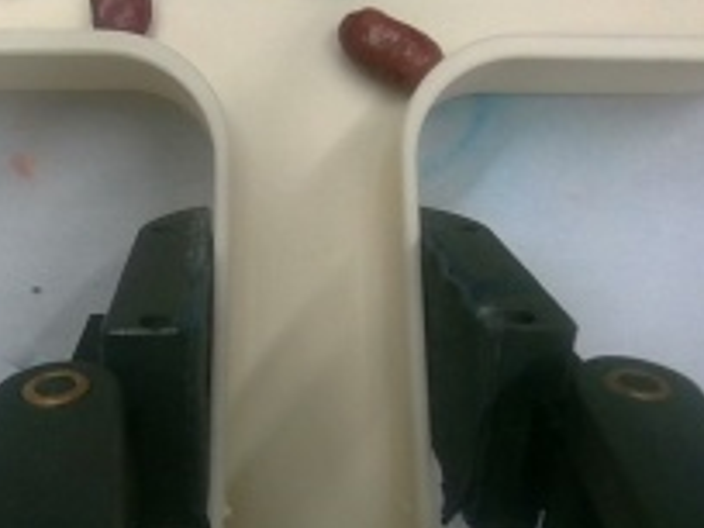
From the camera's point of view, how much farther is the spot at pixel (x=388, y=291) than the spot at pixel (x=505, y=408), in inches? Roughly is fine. 1
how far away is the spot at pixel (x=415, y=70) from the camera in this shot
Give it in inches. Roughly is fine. 4
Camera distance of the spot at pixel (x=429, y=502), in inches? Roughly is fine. 4
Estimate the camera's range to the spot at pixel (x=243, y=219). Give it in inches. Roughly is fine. 4
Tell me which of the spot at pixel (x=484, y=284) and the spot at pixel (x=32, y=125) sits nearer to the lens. spot at pixel (x=484, y=284)
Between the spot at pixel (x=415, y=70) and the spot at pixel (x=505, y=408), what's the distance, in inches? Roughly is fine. 2
